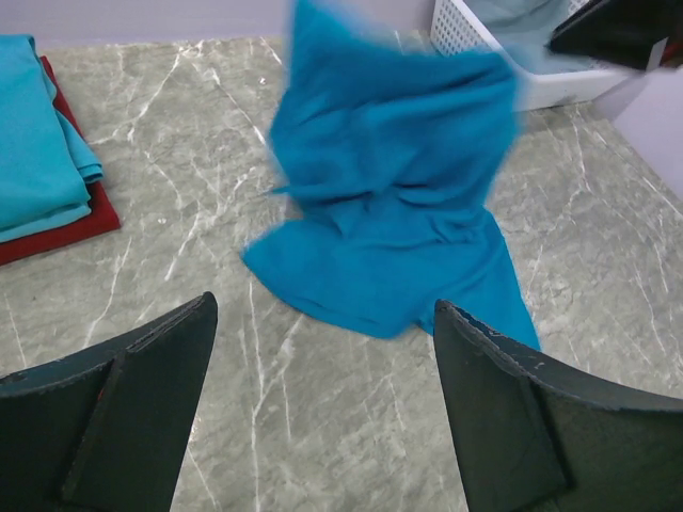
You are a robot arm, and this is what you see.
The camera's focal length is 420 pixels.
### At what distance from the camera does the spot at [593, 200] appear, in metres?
0.625

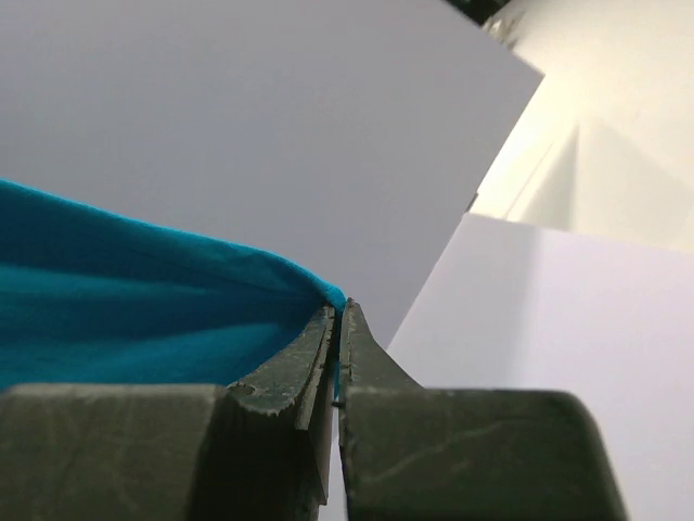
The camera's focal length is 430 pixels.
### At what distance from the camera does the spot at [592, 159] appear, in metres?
0.781

